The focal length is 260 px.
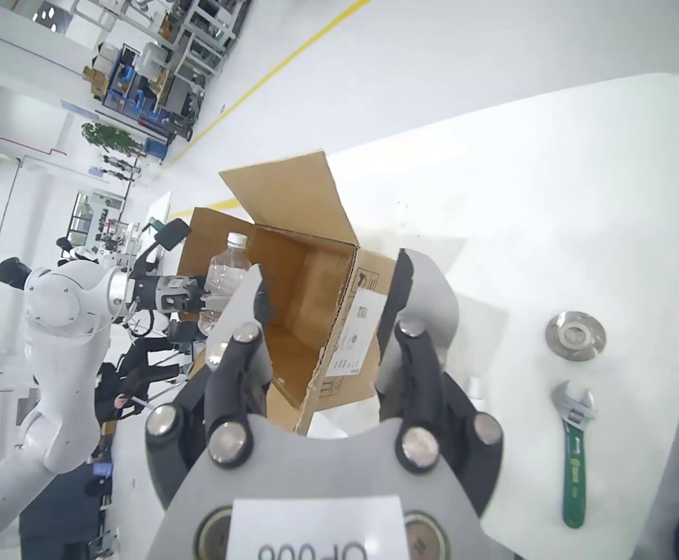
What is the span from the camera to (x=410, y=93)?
4.330ft

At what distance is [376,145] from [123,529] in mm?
5304

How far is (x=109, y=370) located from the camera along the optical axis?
2081 millimetres

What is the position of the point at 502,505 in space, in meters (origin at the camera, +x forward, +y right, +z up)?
(0.282, 0.214, -0.291)

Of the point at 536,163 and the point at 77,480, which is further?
the point at 77,480

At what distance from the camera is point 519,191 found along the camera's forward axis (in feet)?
1.116

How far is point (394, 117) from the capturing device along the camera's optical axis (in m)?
1.373

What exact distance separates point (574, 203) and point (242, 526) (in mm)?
425

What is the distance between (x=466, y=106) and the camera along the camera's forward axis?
42.83 inches

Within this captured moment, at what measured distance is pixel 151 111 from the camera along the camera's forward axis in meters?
4.914

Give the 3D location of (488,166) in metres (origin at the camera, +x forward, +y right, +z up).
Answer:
(0.378, 0.244, 0.160)

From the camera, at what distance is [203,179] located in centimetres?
356.8

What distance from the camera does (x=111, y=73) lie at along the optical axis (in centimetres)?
455.3

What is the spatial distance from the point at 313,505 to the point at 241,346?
1.92 inches

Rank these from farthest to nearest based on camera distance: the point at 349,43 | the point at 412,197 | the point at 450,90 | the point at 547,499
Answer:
the point at 349,43
the point at 450,90
the point at 412,197
the point at 547,499

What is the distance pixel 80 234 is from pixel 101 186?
1.161 m

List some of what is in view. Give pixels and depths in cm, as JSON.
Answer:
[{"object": "box", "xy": [297, 265], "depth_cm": 62.1}, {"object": "bottle", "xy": [221, 276], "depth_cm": 42.1}]

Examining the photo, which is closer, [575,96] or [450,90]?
[575,96]
